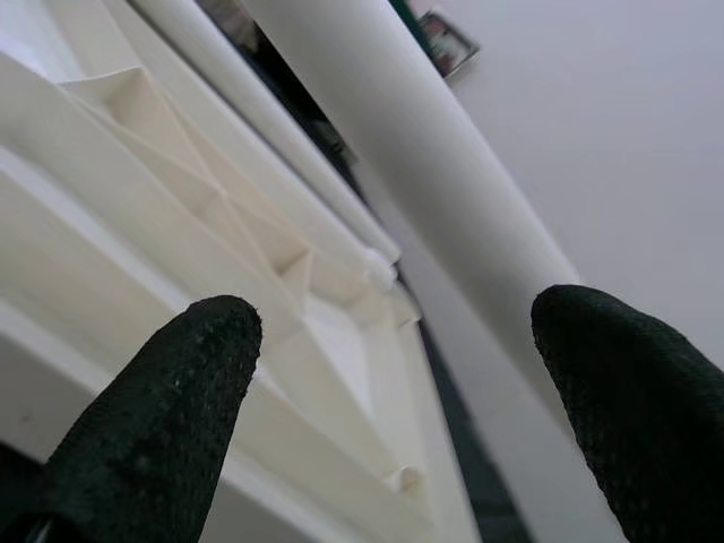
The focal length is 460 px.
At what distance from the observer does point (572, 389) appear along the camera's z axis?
8.4 cm

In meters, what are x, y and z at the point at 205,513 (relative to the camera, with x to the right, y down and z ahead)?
(-0.026, 0.039, 0.074)

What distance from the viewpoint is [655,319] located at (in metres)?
0.08

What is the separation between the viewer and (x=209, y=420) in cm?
7.4

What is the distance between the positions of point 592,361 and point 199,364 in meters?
0.07

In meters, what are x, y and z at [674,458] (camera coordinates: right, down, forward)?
(0.041, 0.025, 0.061)

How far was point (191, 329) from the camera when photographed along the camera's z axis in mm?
78

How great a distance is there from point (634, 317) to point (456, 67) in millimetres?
899

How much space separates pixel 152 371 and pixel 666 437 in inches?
2.88

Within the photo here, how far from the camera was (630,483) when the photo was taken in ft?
0.22

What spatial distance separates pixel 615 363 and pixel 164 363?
0.07m

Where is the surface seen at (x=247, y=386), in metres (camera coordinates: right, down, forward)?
(-0.024, 0.024, 0.095)

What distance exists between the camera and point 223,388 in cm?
8.0

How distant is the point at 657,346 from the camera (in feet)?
0.23

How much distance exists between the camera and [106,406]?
63 millimetres

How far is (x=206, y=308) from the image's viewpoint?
90mm

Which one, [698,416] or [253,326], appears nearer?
[698,416]

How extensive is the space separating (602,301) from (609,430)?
24 mm

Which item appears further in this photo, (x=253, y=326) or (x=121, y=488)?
(x=253, y=326)

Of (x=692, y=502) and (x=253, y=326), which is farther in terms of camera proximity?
(x=253, y=326)

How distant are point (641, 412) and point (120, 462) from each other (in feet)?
0.23
